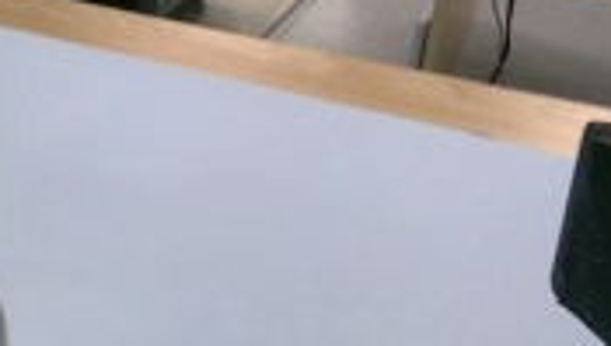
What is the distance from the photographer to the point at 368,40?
1.996m

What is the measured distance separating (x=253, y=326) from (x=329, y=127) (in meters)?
0.144

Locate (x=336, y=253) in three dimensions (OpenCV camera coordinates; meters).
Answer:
(0.011, 0.033, 0.330)

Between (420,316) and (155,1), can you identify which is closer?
(420,316)

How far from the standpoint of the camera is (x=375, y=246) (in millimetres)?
335

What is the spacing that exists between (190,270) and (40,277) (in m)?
0.062

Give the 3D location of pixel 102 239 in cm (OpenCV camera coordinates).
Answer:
(-8.8, 2.9, 32.3)

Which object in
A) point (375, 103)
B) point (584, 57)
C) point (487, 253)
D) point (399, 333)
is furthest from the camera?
point (584, 57)

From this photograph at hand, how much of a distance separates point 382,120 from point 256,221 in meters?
0.108

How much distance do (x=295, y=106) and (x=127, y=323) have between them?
0.175 meters

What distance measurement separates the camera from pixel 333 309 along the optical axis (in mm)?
304

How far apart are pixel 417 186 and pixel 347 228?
0.047 meters

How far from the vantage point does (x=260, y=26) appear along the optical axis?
6.693 feet

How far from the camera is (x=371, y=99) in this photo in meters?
0.471

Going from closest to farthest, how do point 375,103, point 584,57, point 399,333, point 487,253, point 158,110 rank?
point 399,333 < point 487,253 < point 158,110 < point 375,103 < point 584,57

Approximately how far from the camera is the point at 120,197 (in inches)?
13.65

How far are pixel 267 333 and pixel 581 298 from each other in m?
0.200

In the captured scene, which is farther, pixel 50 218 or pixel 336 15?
pixel 336 15

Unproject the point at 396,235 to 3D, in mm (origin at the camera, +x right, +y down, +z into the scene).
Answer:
(36, 26, 341)

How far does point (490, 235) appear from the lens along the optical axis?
1.137 ft

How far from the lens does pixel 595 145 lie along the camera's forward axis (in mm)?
96

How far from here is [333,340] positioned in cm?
29.1

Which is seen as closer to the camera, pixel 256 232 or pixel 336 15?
pixel 256 232
